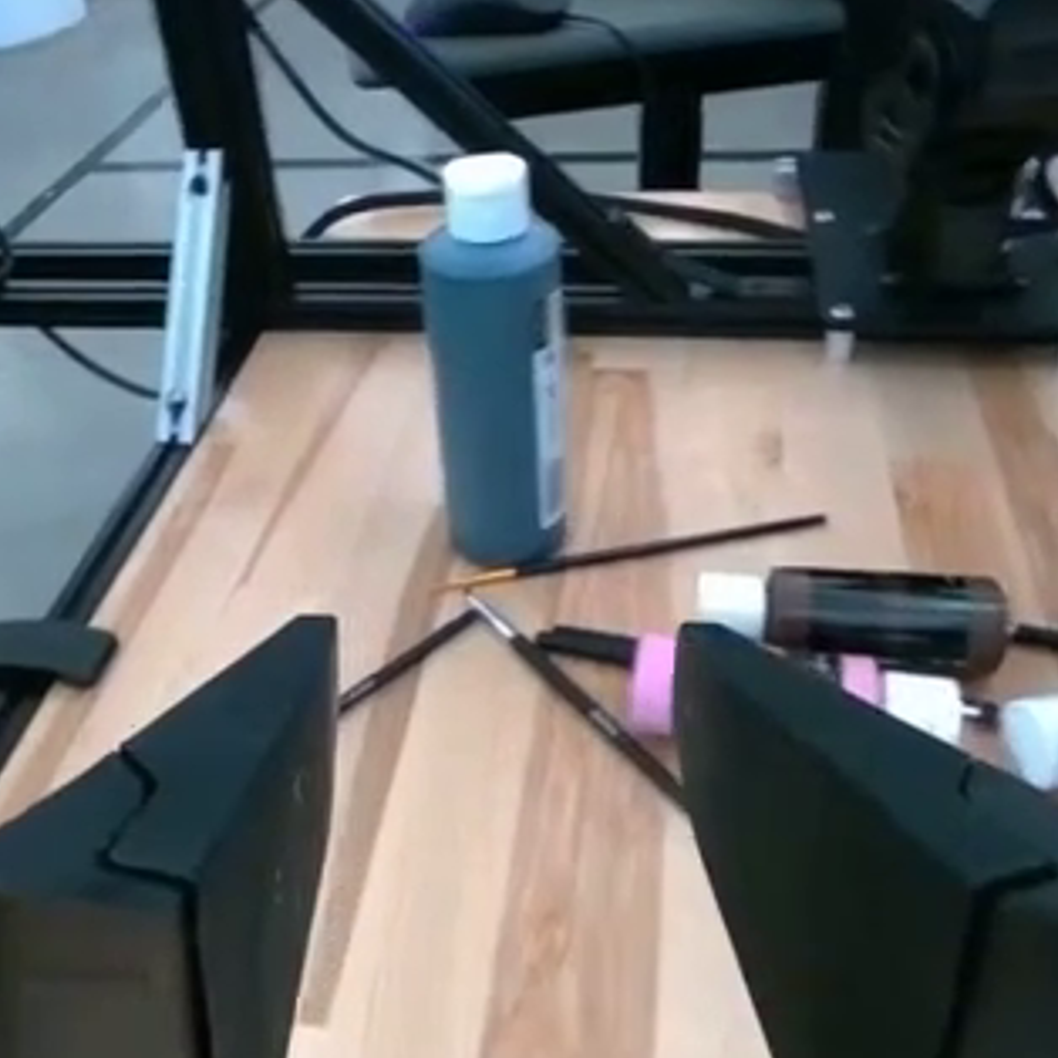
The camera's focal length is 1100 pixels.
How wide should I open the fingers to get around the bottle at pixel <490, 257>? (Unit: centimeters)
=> 4.6 centimeters
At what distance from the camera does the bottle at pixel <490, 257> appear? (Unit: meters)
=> 0.368 meters
